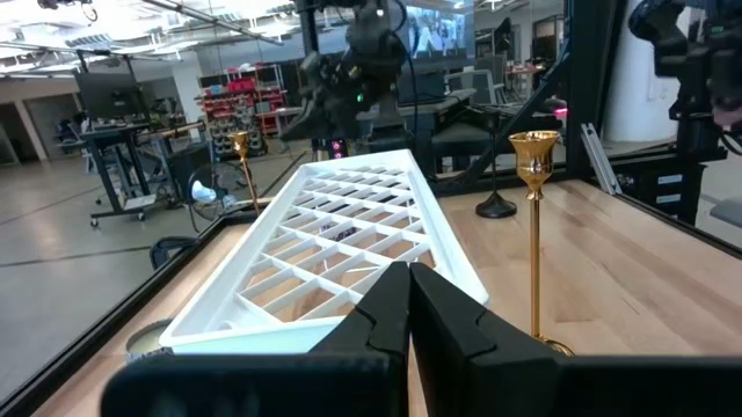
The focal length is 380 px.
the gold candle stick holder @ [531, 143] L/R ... right
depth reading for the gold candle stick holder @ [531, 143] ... 24.8 centimeters
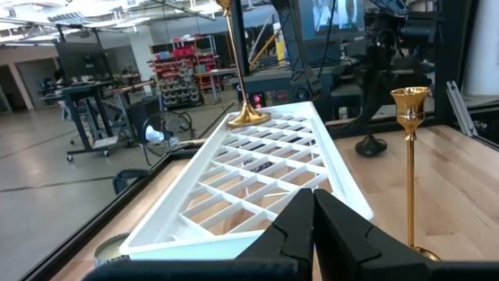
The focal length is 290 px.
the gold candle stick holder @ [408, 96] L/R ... right
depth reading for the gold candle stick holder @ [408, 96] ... 20.9 centimeters
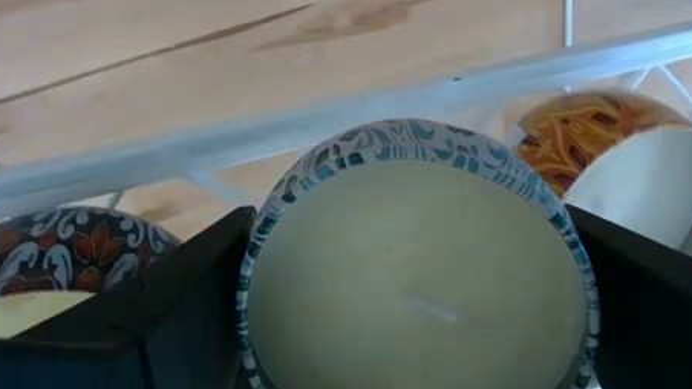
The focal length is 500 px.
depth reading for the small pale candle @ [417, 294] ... 8.4 centimeters
